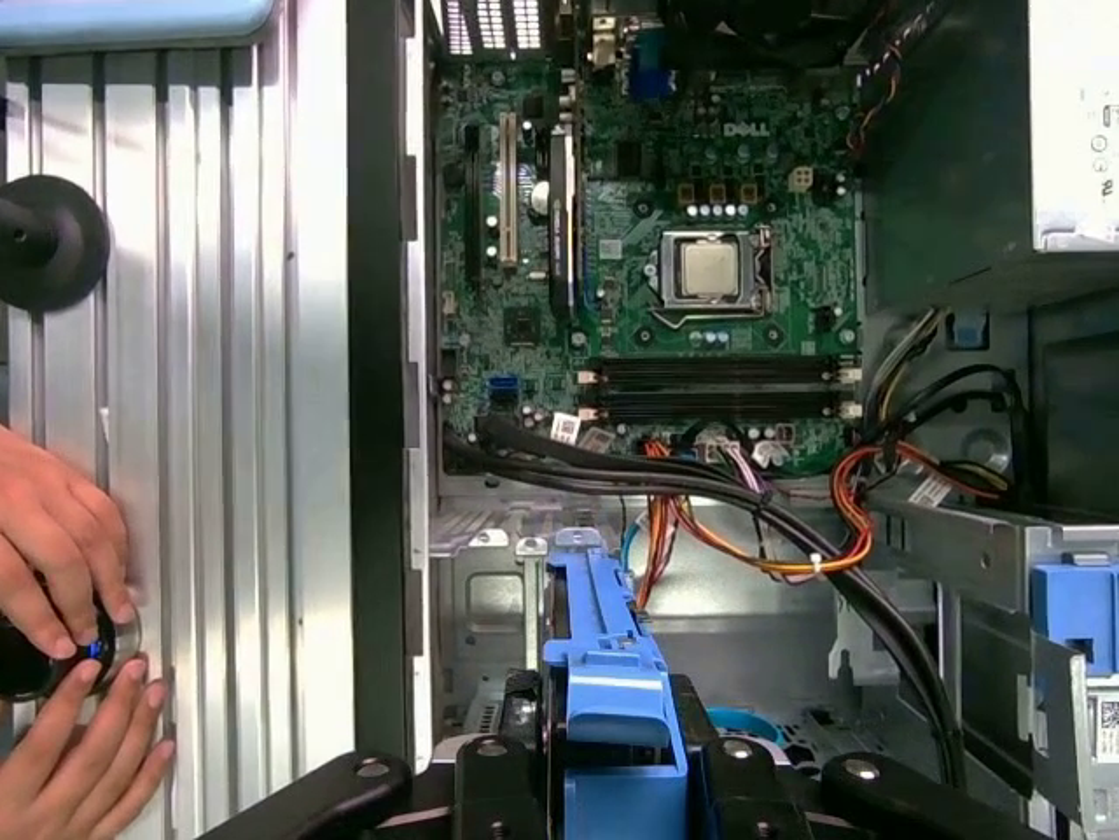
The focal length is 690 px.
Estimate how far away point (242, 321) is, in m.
0.423
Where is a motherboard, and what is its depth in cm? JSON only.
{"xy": [651, 226], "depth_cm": 40.1}
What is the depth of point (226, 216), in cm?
42.3
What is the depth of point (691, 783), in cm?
11.4
